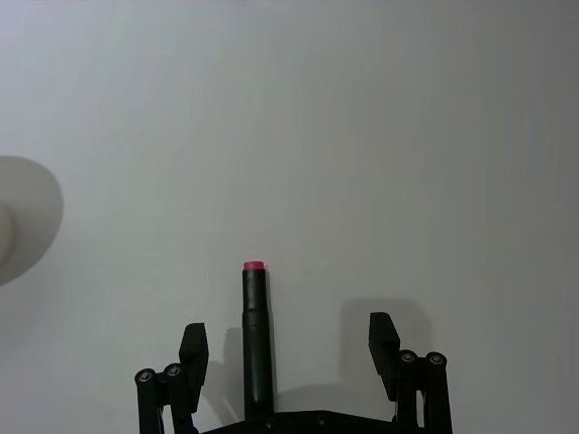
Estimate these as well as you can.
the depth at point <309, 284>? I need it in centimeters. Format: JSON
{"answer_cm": 25.6}
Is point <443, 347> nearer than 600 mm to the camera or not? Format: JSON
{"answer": true}
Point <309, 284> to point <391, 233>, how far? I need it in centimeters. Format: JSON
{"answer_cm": 6.6}
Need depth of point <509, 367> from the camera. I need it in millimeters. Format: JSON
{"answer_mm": 246}
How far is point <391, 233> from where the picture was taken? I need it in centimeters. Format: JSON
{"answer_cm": 27.1}
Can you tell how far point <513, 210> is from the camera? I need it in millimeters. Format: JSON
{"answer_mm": 282}
